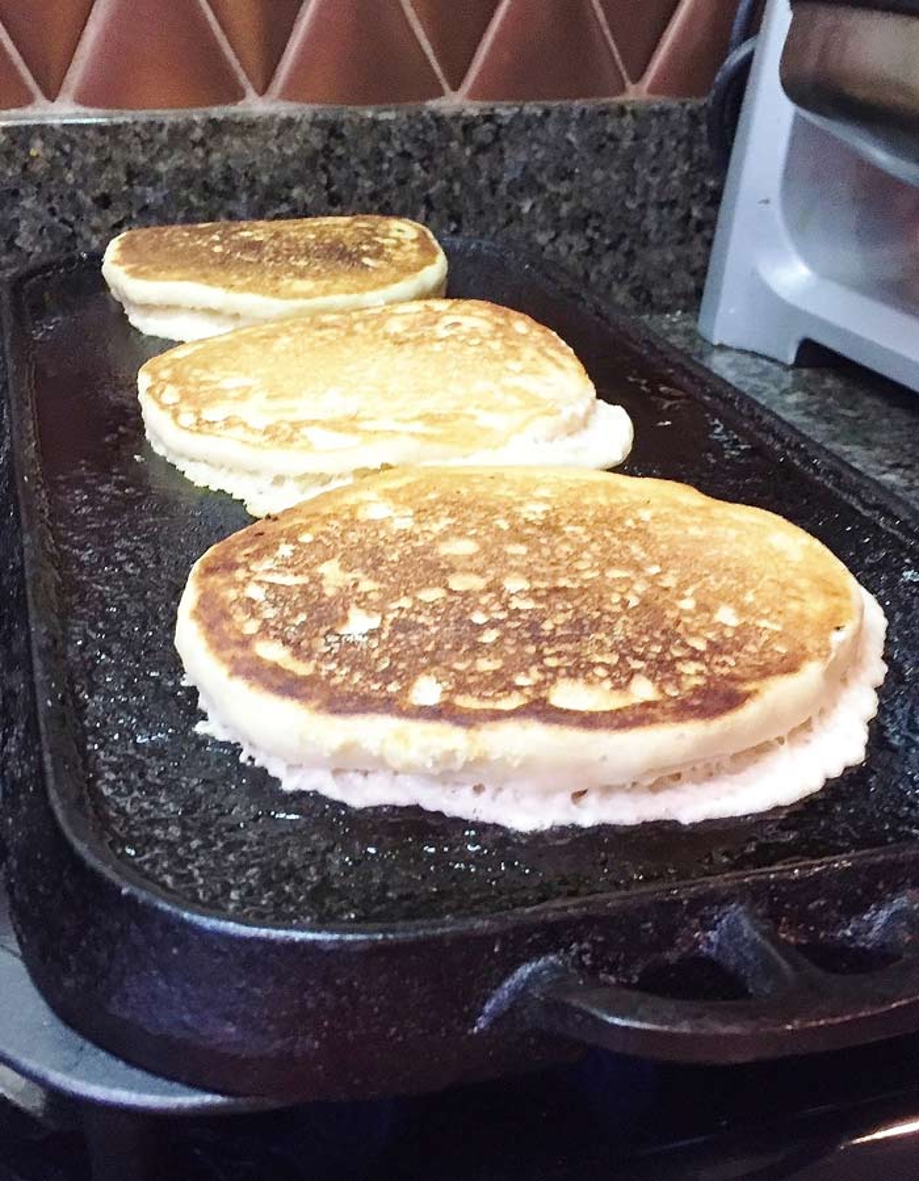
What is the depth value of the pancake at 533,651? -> 42.0 centimetres
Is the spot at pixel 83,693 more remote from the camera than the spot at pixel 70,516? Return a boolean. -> false
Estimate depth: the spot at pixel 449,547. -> 46.6 centimetres
